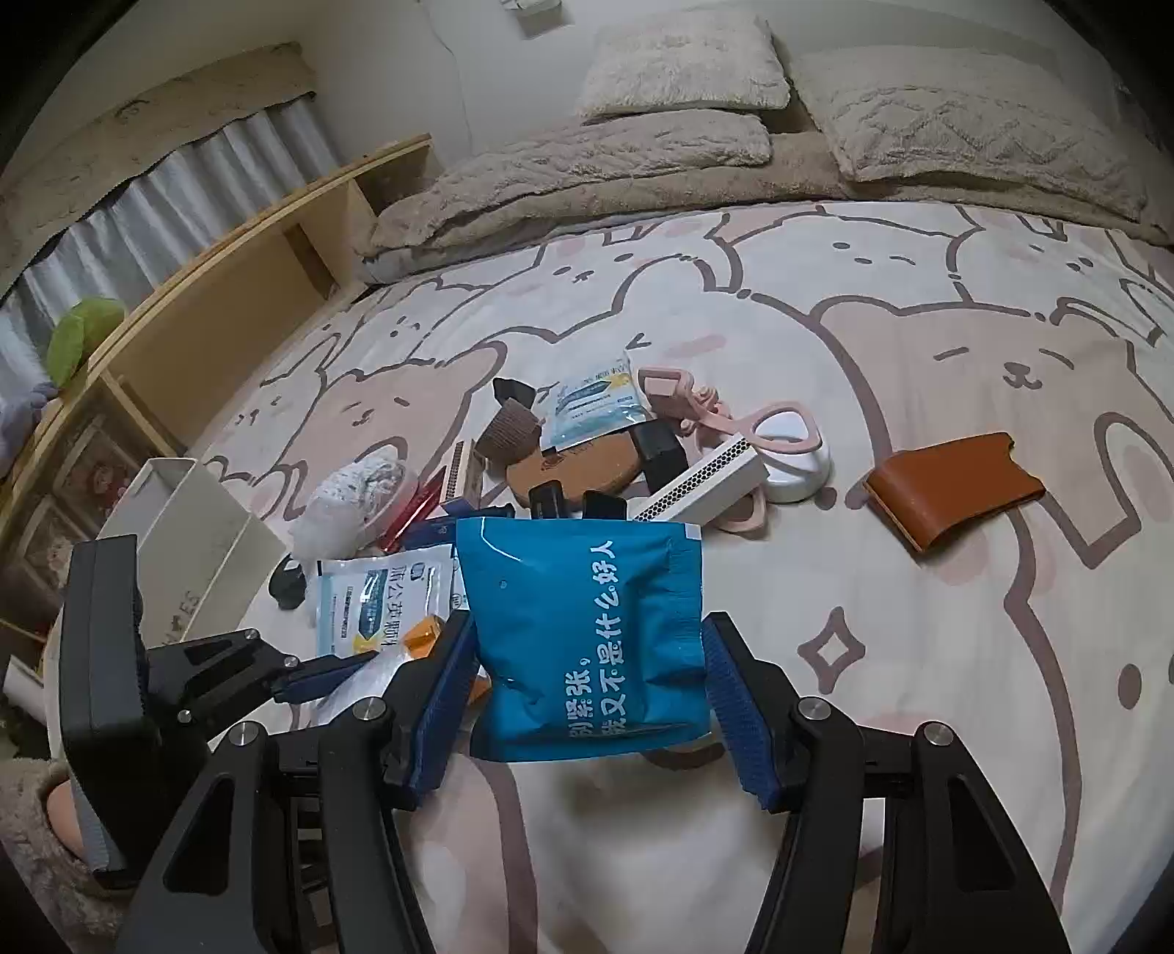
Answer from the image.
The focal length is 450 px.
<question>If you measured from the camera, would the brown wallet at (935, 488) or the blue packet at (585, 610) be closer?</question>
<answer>the blue packet</answer>
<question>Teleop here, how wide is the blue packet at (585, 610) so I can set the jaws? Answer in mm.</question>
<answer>55 mm</answer>
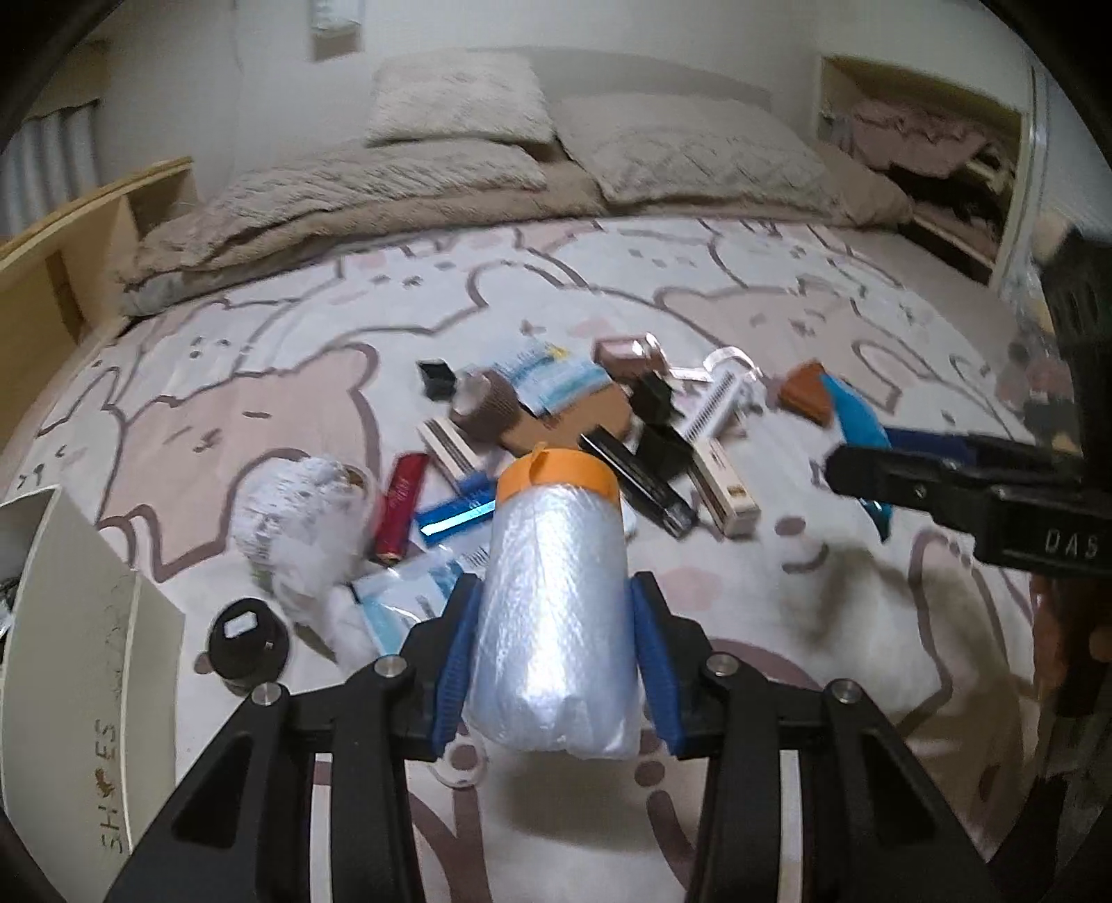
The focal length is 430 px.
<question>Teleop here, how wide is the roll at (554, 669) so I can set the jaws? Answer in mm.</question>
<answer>38 mm</answer>
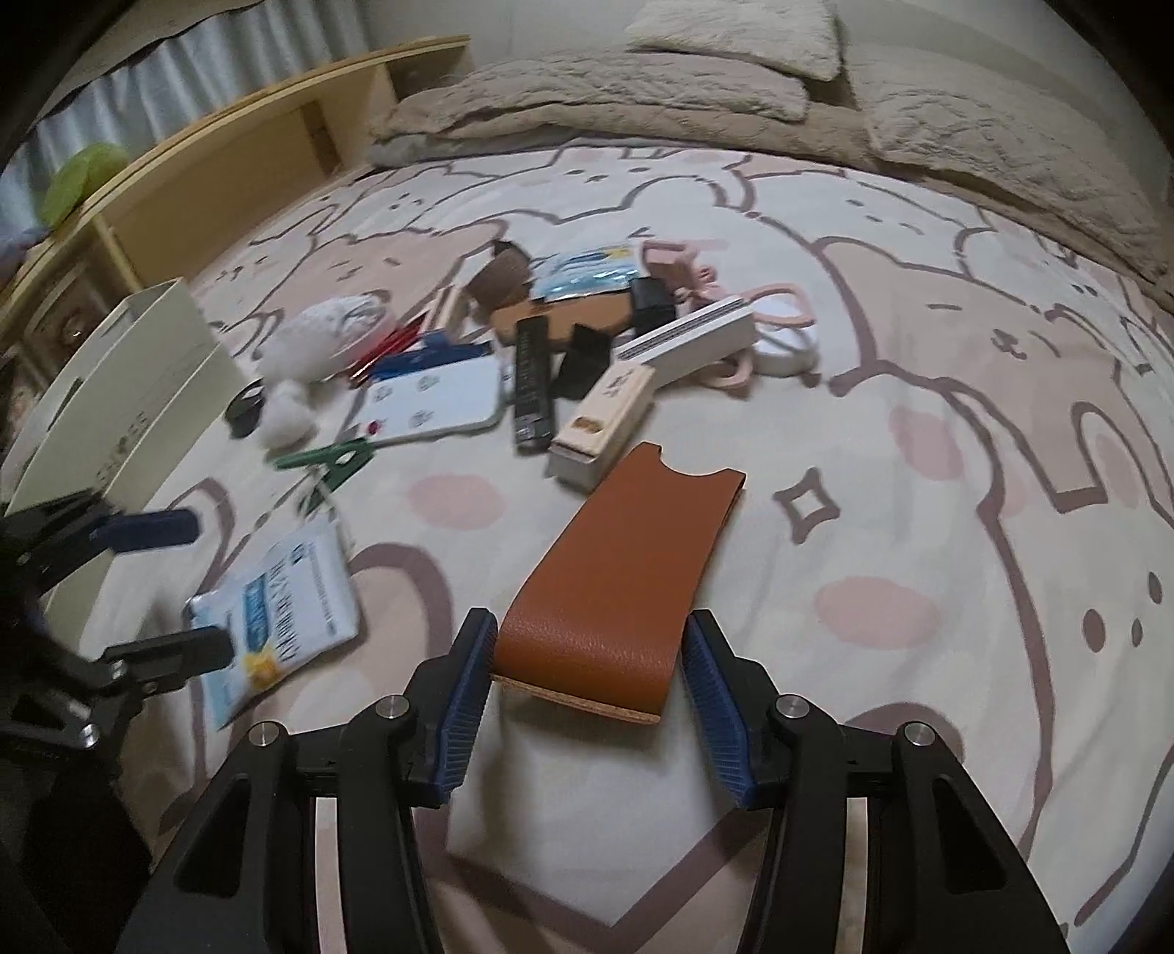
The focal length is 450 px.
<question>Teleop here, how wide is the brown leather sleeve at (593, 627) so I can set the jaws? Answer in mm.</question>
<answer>44 mm</answer>
